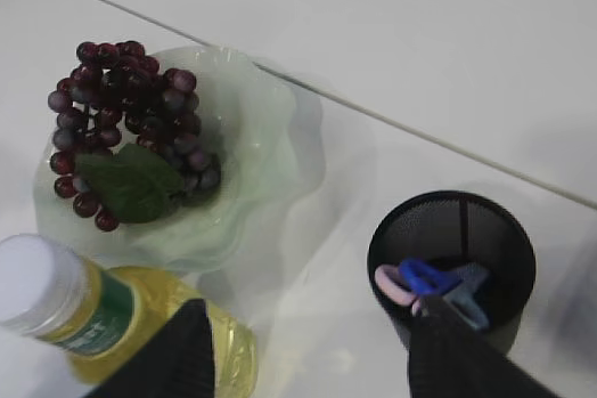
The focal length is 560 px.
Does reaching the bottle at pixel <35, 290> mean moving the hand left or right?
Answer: Left, judging by the image.
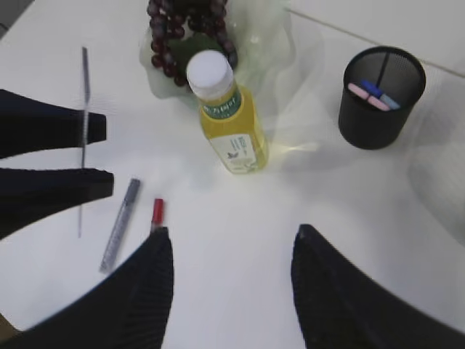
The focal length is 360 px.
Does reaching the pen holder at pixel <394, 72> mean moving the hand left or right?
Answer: Right, judging by the image.
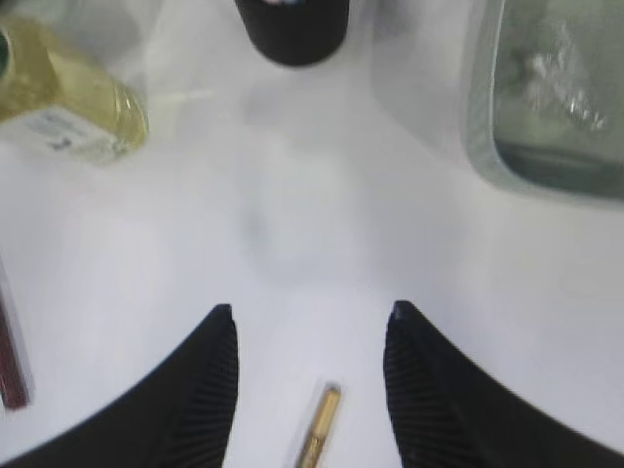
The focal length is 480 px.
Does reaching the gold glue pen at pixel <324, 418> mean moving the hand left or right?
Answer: Right, judging by the image.
